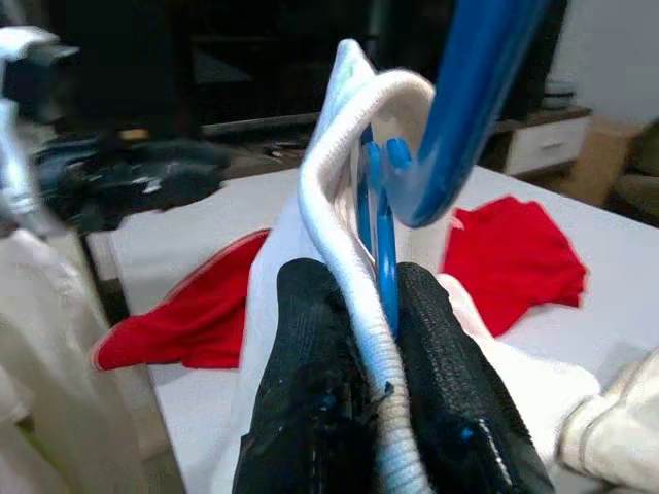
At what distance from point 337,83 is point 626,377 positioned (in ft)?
1.179

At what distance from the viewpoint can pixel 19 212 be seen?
0.238m

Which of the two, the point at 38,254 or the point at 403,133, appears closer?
the point at 403,133

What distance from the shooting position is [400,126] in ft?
0.343

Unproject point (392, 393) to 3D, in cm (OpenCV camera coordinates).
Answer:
(0.9, 2.2, 6.0)

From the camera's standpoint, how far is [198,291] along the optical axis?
1.461 feet

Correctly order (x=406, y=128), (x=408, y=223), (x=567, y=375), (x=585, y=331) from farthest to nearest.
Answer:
(x=585, y=331)
(x=567, y=375)
(x=406, y=128)
(x=408, y=223)

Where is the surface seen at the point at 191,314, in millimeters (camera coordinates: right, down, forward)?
(-122, 64, 368)

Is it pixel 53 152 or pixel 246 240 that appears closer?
pixel 53 152

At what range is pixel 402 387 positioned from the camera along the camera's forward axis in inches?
2.40

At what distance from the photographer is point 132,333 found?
14.25 inches

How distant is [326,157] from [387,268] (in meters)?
0.025

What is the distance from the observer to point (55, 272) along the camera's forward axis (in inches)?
18.27

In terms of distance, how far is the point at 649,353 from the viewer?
391 millimetres

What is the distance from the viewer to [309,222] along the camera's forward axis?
0.076 meters

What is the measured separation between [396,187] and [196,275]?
0.430m

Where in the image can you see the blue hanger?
(453,114)

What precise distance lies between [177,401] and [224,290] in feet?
0.420
